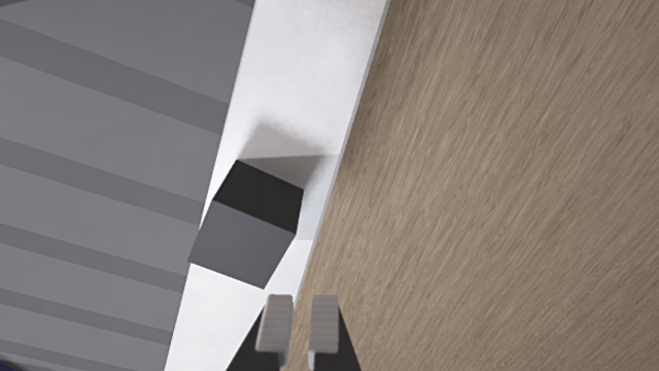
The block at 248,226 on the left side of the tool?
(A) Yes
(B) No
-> (A) Yes
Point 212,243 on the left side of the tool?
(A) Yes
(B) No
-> (A) Yes
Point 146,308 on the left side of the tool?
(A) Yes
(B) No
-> (A) Yes
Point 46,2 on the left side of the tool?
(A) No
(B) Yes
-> (B) Yes
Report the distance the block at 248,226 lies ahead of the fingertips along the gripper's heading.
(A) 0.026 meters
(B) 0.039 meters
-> (B) 0.039 meters
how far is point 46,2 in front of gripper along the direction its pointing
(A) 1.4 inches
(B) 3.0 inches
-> (B) 3.0 inches
